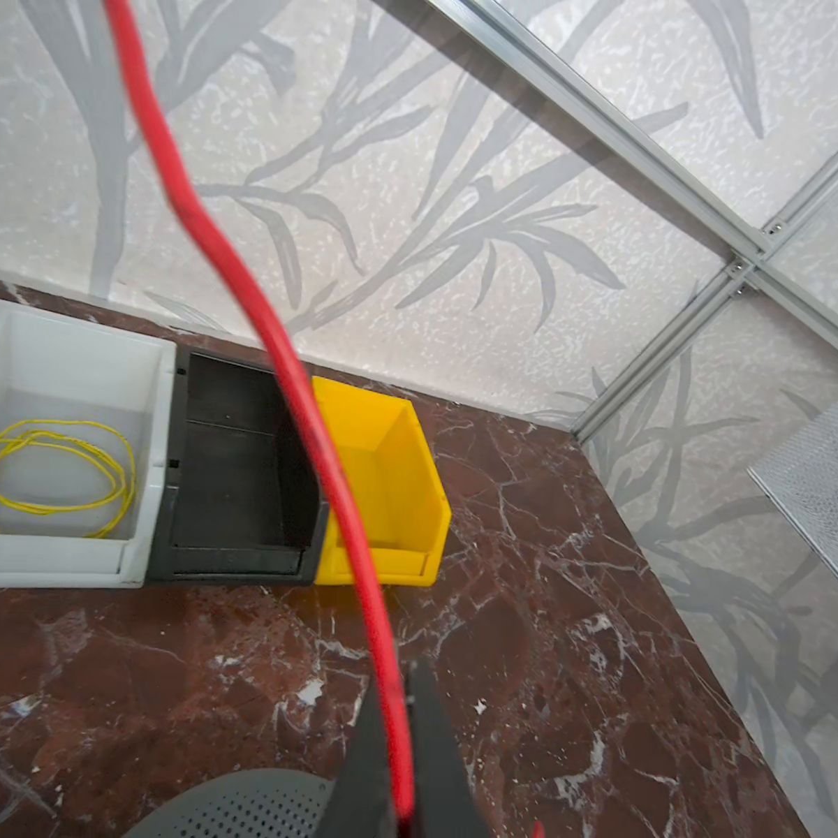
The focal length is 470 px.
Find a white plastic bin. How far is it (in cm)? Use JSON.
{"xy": [45, 364], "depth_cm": 37.4}
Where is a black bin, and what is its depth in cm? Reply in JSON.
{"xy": [241, 525], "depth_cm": 40.8}
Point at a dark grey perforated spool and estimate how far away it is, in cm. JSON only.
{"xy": [264, 801], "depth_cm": 24.1}
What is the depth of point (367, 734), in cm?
7.2
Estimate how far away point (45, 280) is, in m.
0.499
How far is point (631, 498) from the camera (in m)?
0.838
